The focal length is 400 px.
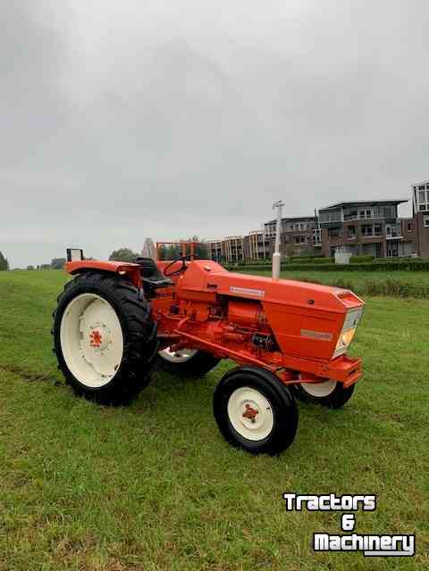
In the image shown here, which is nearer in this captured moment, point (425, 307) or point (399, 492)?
point (399, 492)

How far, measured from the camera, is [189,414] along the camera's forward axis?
12.6 ft

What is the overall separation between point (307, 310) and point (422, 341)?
4.84 meters

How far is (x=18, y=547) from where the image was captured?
85.2 inches

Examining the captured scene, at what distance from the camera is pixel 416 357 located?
6.00 meters

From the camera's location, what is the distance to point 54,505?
8.15 feet

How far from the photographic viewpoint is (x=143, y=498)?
2.58 meters

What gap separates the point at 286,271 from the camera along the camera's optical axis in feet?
117

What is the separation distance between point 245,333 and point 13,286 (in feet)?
44.5

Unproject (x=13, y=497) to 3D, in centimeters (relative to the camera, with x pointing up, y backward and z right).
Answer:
(-135, -254, -127)

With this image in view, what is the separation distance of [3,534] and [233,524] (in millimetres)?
1308

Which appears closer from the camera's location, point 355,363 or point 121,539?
point 121,539

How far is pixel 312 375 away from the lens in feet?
11.7

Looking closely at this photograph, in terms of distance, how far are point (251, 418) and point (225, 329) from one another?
3.08 ft

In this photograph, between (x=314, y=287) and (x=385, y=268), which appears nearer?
(x=314, y=287)

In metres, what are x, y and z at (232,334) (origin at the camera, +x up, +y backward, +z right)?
(-0.46, -3.82, 0.17)

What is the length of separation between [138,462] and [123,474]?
18 cm

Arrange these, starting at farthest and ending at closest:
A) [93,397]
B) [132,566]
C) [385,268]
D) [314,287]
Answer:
1. [385,268]
2. [93,397]
3. [314,287]
4. [132,566]

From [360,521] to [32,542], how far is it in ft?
6.27

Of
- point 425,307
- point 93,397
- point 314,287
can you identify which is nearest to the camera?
point 314,287

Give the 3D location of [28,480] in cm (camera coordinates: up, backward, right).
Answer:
(-134, -274, -127)

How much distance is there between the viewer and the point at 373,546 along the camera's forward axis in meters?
2.26

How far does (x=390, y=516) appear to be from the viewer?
2475mm
